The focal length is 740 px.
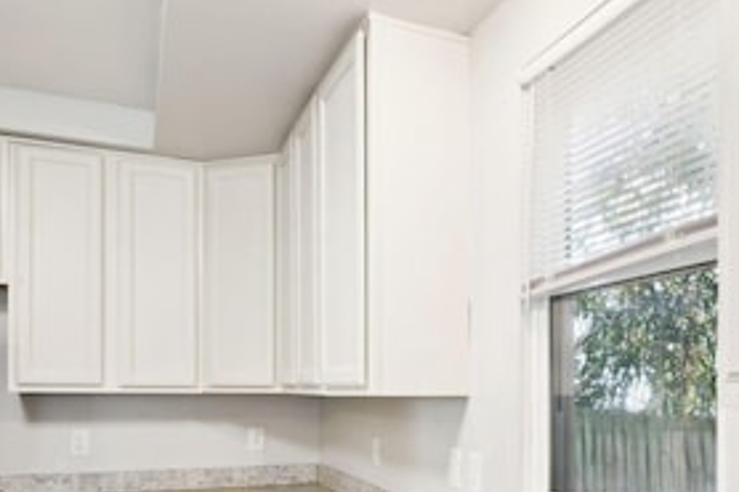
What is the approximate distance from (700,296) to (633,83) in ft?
1.43

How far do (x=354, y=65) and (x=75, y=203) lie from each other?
1697mm

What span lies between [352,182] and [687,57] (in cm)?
103

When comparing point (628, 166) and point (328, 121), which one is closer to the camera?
point (628, 166)

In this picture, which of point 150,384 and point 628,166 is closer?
point 628,166

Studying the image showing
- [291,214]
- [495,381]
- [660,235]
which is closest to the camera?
[660,235]

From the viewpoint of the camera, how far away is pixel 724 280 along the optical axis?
780mm

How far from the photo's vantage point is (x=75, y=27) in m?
2.70

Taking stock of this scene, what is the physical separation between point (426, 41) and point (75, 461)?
2466 mm

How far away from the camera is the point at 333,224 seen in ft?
7.57

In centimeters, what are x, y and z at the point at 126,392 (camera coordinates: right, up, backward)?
(-101, -64, -326)

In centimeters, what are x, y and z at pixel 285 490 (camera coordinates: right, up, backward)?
(-38, -115, -341)

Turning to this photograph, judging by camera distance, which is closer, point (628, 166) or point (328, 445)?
point (628, 166)

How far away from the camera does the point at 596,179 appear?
152 cm

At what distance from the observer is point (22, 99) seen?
3.26 meters

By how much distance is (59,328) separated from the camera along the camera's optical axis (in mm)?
3220

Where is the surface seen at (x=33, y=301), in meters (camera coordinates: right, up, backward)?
(-1.32, -0.25, -3.21)

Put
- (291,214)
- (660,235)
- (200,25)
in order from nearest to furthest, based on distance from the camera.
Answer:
1. (660,235)
2. (200,25)
3. (291,214)

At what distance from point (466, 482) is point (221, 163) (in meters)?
2.04

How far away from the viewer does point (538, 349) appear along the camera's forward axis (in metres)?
1.73

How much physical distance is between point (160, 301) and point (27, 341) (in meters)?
0.52

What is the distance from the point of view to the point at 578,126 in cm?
160

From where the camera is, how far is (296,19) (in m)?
2.12
